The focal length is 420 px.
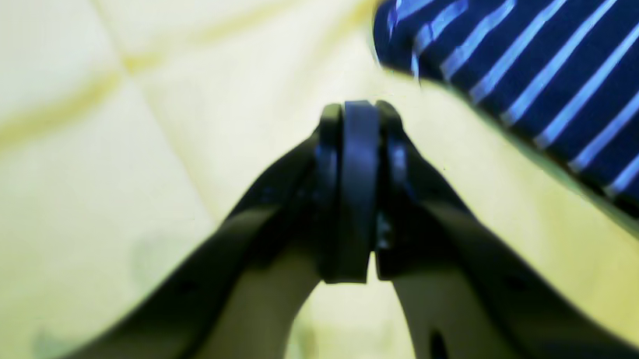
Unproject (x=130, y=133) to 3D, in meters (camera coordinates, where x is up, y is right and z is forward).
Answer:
(0.030, -0.121, 0.283)

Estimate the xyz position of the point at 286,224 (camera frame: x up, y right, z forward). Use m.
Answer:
(-0.009, -0.006, 0.085)

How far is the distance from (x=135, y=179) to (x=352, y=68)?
0.163 m

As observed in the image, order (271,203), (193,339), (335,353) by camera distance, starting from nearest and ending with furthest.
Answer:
(193,339), (271,203), (335,353)

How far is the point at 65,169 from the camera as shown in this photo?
0.897 feet

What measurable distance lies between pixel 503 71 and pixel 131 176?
10.39 inches

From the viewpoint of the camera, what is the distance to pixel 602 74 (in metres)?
0.297

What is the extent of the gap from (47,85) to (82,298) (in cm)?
14.2

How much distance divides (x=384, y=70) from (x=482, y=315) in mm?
263

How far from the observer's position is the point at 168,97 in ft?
0.958

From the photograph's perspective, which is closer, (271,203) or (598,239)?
(271,203)

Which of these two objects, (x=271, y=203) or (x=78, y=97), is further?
(x=78, y=97)

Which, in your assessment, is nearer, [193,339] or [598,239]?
[193,339]

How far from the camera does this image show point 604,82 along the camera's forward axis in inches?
11.61

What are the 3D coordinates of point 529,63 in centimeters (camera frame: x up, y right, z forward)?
(8.7, 15.7, 30.0)

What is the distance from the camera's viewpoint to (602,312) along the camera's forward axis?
254 millimetres

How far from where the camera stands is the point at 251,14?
313 millimetres

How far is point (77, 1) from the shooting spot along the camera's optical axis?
31.1 centimetres

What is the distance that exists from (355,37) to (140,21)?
15.6 cm

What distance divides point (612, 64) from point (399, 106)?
0.170 m

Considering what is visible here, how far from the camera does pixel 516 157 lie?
284 mm

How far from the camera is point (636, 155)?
0.913 ft

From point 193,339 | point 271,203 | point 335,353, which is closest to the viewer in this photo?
point 193,339
